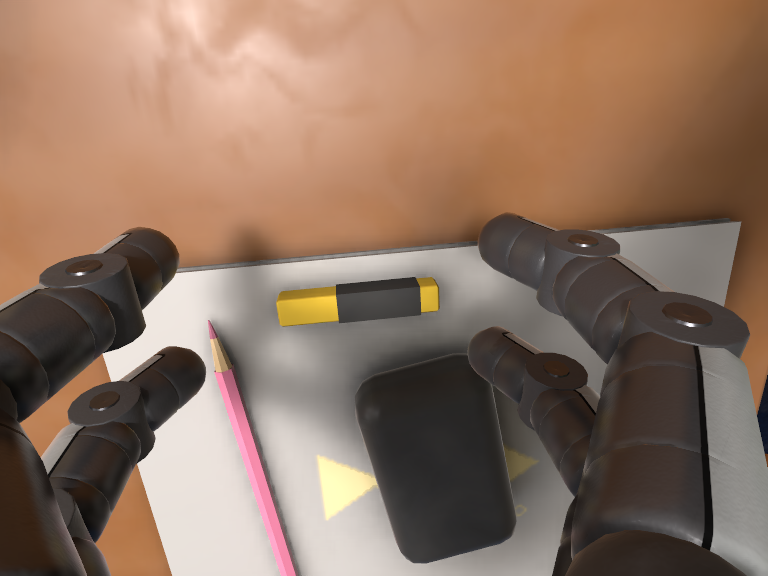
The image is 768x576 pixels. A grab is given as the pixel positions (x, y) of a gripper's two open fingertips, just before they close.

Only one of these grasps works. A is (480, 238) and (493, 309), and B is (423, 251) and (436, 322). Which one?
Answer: B

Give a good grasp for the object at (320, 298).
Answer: [[355, 257], [362, 336]]

